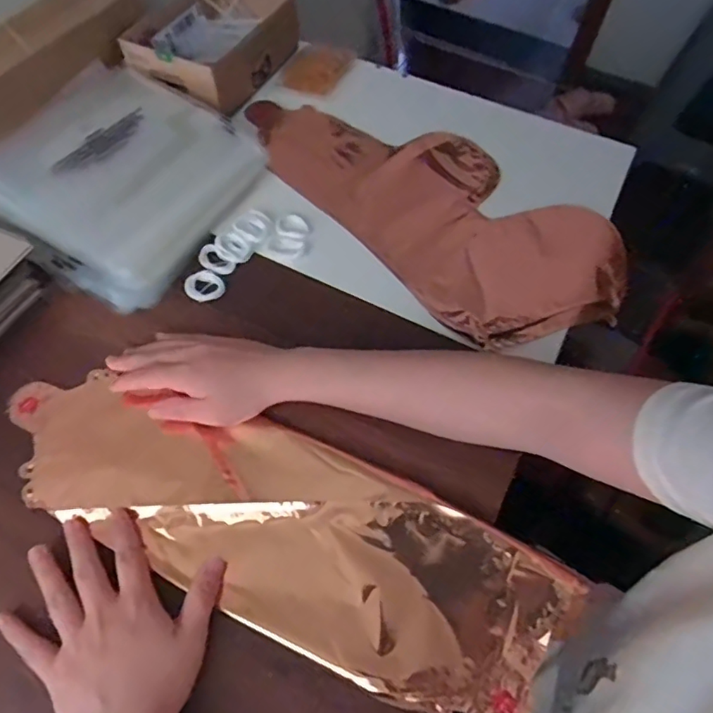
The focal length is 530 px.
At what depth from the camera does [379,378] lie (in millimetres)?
396

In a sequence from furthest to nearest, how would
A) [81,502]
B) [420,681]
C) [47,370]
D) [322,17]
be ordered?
1. [322,17]
2. [47,370]
3. [81,502]
4. [420,681]

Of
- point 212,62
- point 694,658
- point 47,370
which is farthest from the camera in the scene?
point 212,62

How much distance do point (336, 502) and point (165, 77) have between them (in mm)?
494

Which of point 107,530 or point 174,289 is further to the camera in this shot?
point 174,289

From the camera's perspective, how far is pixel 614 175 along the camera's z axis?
2.343 feet

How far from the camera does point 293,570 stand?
0.373m

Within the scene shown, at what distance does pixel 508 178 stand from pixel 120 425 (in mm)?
648

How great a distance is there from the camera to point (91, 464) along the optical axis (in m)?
0.408

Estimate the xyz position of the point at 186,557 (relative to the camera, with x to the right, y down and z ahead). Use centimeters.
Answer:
(-12.1, 14.3, 37.7)

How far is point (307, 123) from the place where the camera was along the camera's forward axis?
60.8 cm

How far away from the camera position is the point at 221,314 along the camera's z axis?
48.7cm

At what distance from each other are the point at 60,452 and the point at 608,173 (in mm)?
717

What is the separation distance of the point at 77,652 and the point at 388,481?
0.230m

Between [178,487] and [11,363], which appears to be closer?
[178,487]

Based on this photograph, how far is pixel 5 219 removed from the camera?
47.8cm

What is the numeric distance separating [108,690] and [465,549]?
9.37 inches

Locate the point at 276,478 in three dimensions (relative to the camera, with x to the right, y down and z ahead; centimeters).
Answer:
(-6.0, 9.2, 40.2)

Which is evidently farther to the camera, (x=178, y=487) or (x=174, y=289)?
(x=174, y=289)

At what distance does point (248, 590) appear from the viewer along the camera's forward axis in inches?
14.34

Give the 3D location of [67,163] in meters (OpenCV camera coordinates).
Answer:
(-0.284, -0.189, 0.512)

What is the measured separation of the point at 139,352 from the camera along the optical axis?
1.443 feet

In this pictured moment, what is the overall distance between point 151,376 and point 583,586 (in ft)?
1.146
